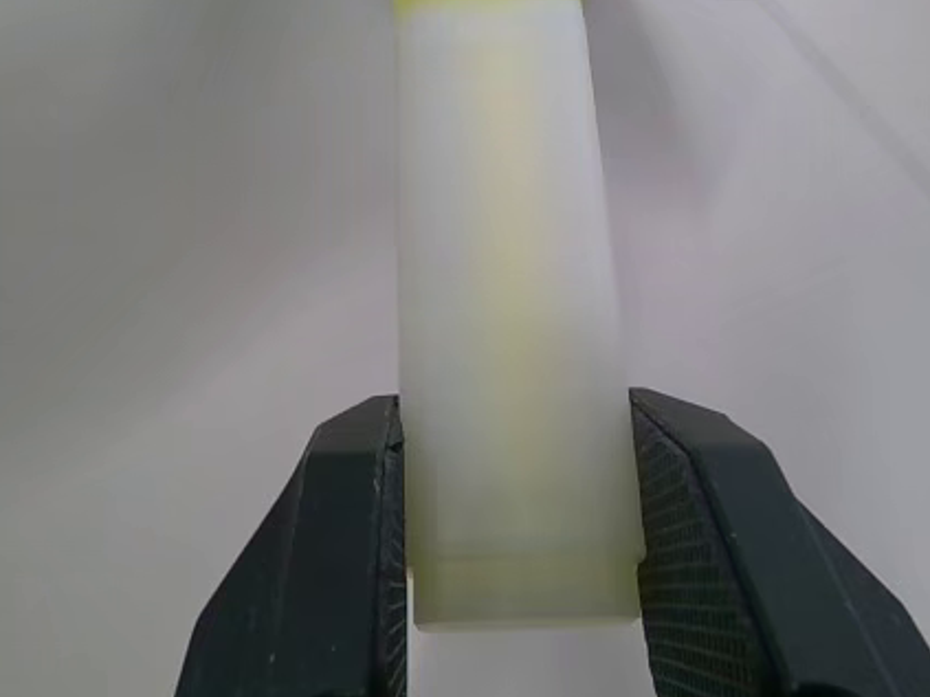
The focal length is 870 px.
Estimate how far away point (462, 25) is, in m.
0.105
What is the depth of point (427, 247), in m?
0.096
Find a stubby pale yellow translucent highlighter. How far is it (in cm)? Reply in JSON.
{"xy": [517, 427], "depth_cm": 8.7}
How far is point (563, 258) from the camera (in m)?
0.094
